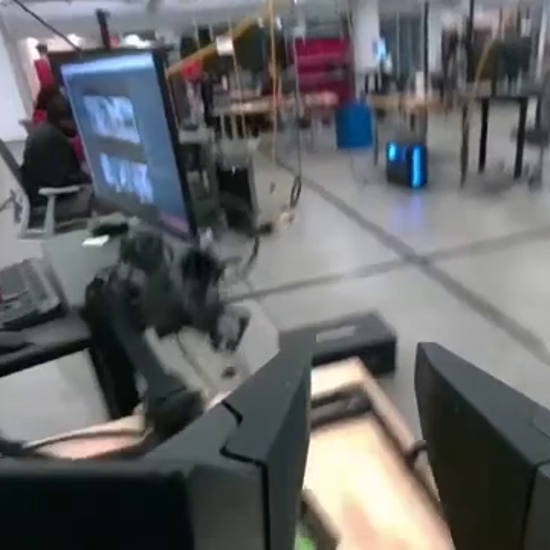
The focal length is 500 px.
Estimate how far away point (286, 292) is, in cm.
350.9
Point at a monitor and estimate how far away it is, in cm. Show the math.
Location: (126, 129)
Edge pixels: (109, 55), (145, 217)
Apparent span = √((145 − 109)² + (217 − 55)²) = 166 px
Actual span ≈ 40.3 cm
Distance from the camera = focal length × actual span / apparent span = 500 × 40.3 / 166 = 121.4 cm
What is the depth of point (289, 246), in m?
4.311
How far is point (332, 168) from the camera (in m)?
6.222
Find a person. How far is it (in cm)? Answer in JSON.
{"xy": [54, 145], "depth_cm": 278.3}
